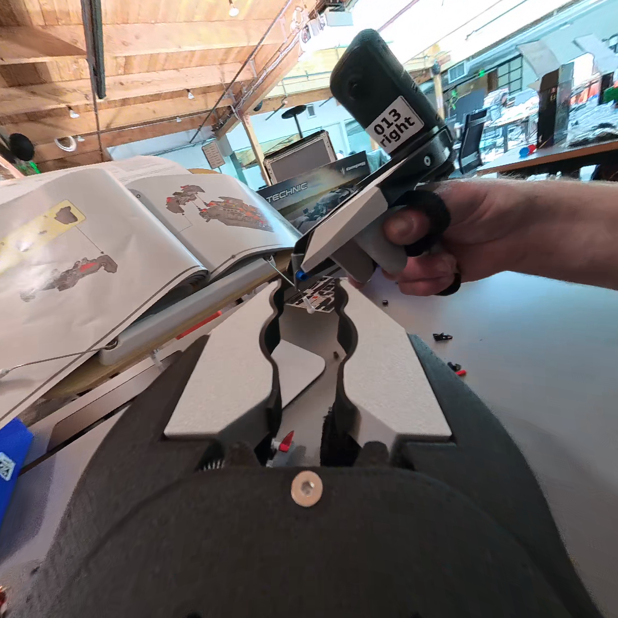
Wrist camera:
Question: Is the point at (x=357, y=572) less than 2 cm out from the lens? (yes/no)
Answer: No.

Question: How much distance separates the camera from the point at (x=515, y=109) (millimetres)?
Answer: 3990 mm.

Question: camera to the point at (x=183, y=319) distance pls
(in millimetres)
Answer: 276 mm.

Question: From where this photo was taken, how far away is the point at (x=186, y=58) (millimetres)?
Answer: 4493 mm.

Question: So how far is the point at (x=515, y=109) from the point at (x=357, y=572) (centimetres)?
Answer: 593.7 cm.

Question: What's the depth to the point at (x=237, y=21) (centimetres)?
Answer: 399.6 cm.

